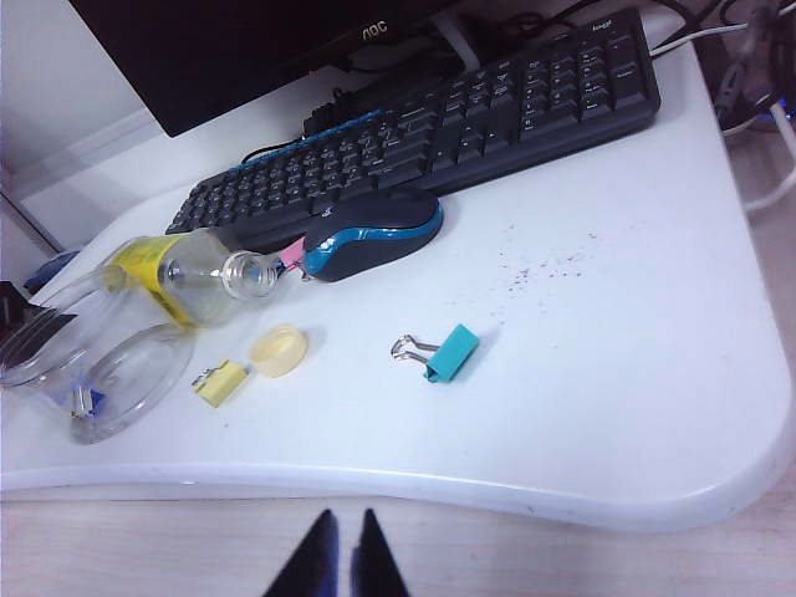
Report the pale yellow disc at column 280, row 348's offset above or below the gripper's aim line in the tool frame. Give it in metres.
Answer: down by 0.110 m
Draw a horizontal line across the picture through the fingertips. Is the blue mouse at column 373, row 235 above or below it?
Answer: above
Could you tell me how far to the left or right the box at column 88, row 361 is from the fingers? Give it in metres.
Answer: left by 0.180 m
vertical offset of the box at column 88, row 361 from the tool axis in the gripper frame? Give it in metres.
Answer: down by 0.125 m
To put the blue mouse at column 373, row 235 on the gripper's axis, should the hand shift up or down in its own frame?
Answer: down
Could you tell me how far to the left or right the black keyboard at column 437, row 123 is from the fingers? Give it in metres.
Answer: right by 0.025 m
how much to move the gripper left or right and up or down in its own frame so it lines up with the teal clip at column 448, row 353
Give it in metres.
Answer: right by 0.025 m / down by 0.068 m
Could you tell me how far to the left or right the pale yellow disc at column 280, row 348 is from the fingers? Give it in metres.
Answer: left by 0.066 m
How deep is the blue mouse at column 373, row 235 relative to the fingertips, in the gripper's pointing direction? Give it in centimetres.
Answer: 24.9 cm
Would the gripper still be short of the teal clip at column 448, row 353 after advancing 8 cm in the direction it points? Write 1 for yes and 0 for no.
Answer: 1
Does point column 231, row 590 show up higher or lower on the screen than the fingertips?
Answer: lower
